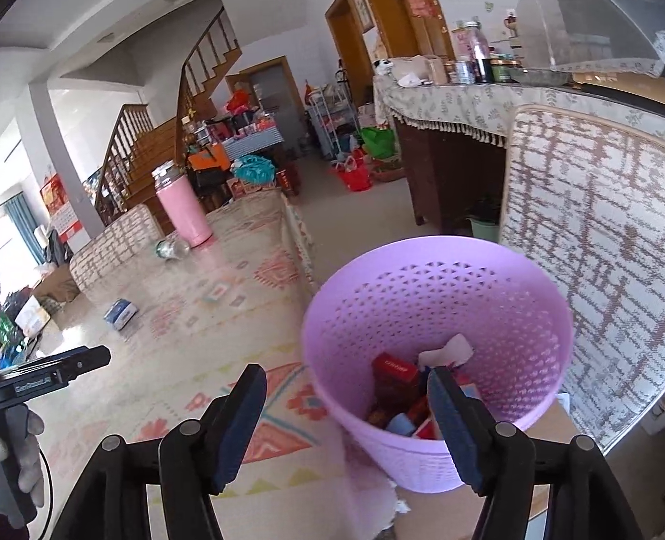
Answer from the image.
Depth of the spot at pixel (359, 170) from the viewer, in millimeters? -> roughly 2598 millimeters
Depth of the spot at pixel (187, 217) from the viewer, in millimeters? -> roughly 532 millimeters
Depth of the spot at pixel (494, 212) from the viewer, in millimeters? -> roughly 1234 millimeters
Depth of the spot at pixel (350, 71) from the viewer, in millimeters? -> roughly 3210 millimeters
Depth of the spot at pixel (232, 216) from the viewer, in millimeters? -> roughly 642 millimeters
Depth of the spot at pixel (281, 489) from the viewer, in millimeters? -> roughly 147 millimeters
